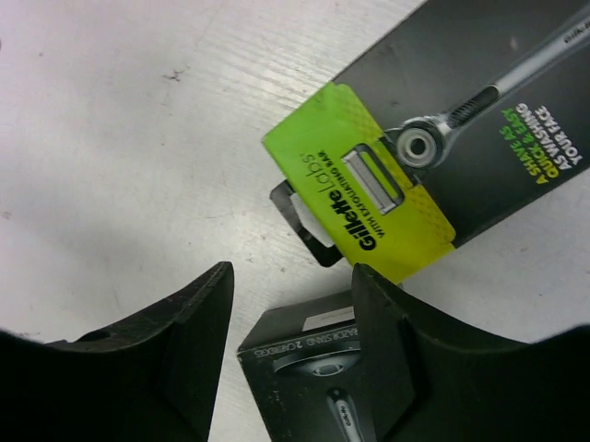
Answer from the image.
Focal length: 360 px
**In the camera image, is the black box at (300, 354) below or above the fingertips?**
Below.

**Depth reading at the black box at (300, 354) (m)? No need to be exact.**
Around 0.19 m.

